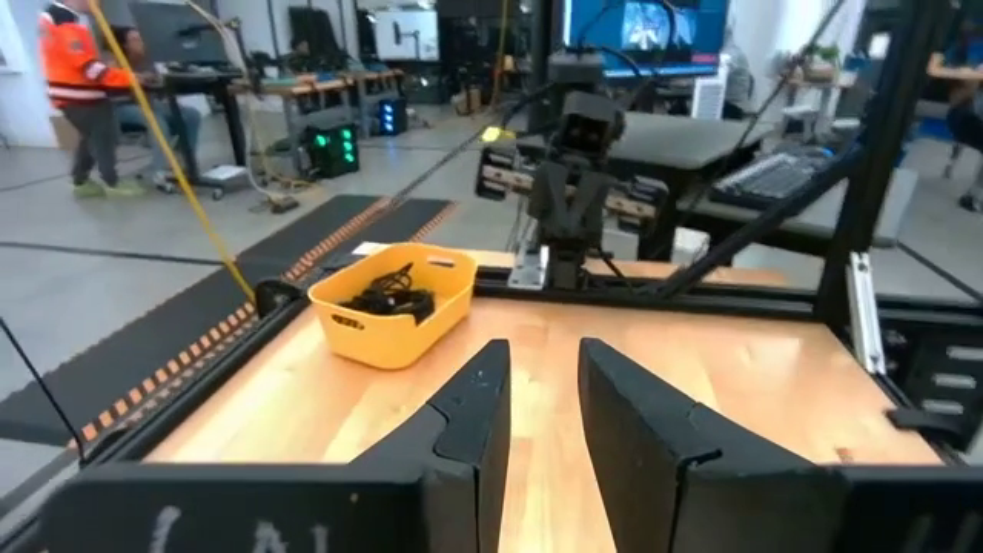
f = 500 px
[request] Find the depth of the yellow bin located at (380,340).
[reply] 54.5 centimetres
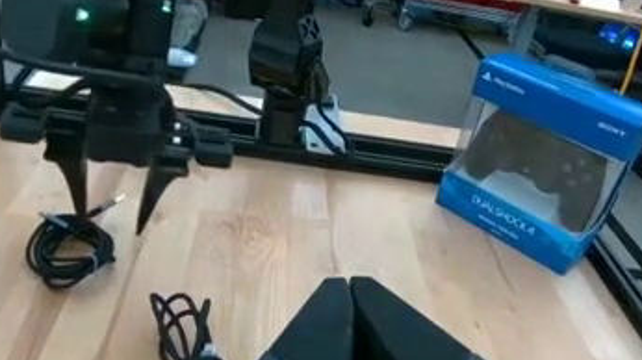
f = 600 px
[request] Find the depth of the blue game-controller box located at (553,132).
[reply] 59.9 centimetres
